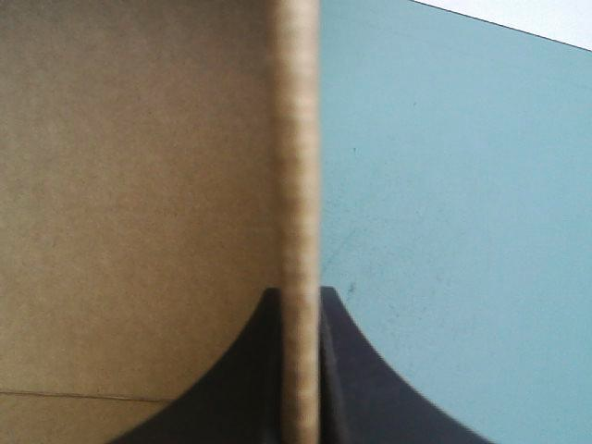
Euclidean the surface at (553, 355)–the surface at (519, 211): 13.6 centimetres.
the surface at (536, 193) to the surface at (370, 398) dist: 46.0 centimetres.
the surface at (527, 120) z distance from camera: 49.9 centimetres.
